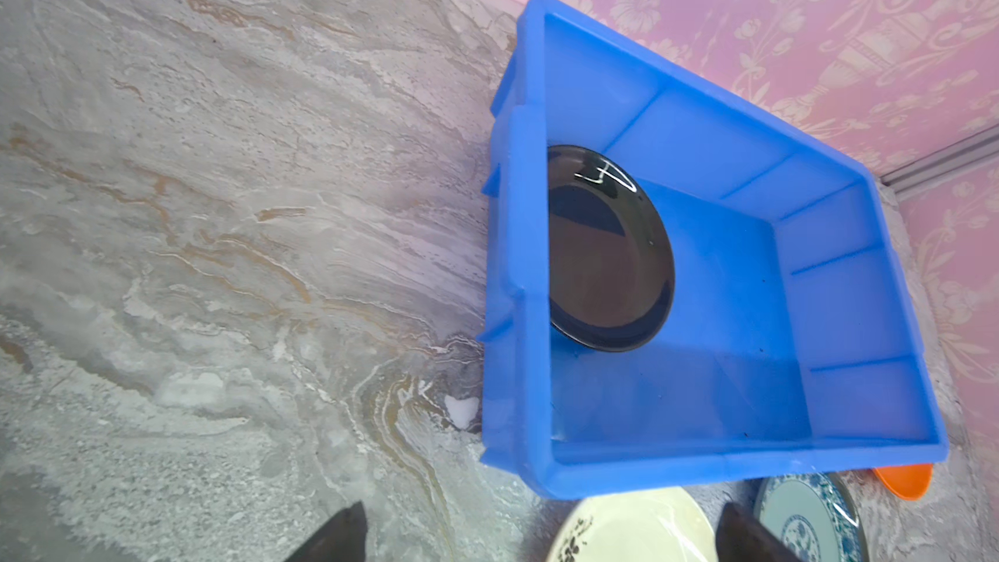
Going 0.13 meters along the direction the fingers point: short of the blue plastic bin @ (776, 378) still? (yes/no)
Yes.
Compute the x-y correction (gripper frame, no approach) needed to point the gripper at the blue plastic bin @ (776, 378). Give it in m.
0.227 to the right, 0.141 down
